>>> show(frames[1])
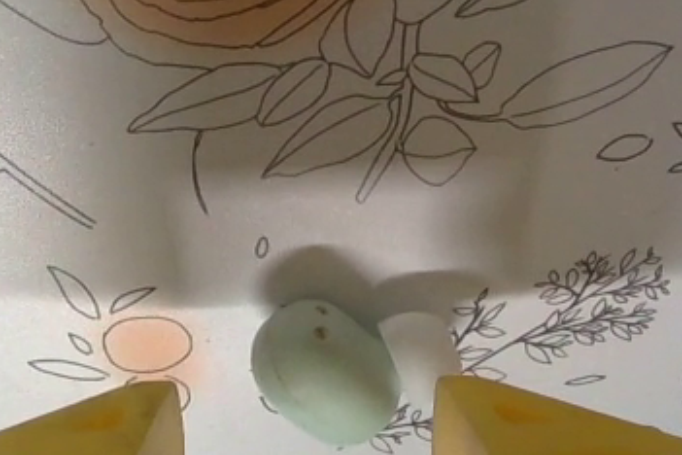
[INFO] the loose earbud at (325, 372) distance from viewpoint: 0.099 m.
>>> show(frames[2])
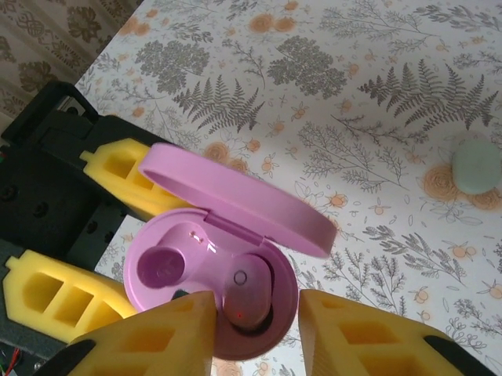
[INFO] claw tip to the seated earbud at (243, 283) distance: 0.009 m.
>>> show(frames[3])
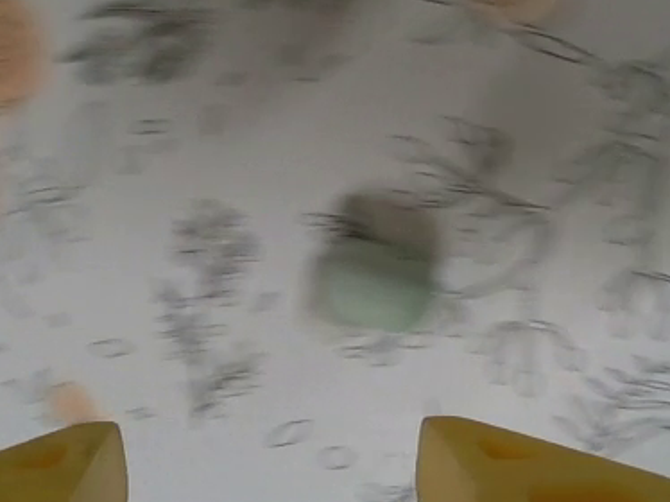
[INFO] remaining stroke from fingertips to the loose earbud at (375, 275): 0.041 m.
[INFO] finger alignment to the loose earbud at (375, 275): Right 0.020 m, up 0.001 m.
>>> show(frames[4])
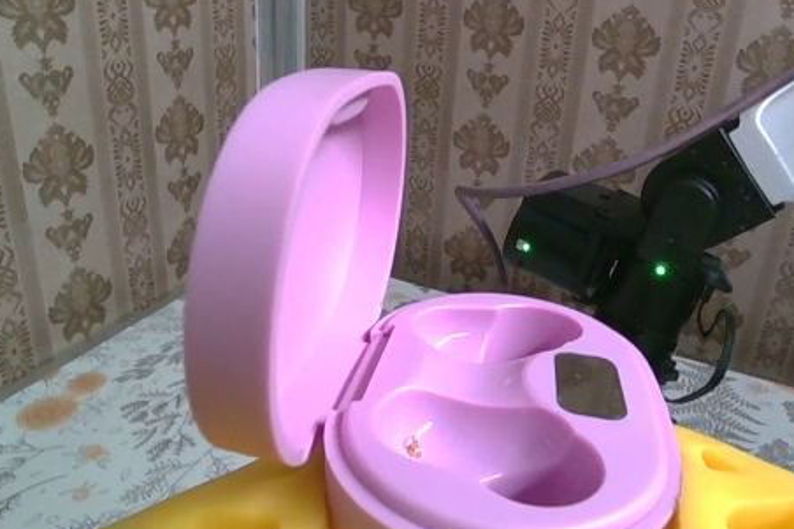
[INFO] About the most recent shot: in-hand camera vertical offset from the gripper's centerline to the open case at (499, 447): Up 0.013 m.
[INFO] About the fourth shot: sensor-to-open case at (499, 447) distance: 0.080 m.
